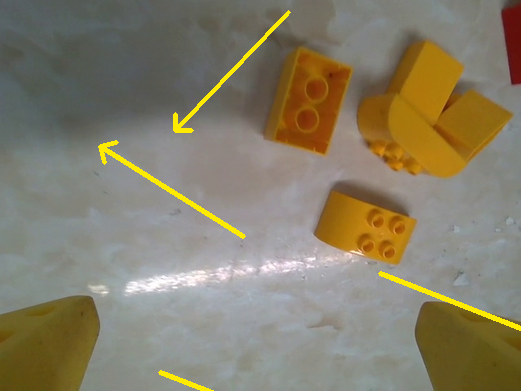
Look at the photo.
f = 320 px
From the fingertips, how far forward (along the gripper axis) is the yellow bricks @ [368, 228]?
About 0.096 metres
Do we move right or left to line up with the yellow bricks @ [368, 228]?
Right
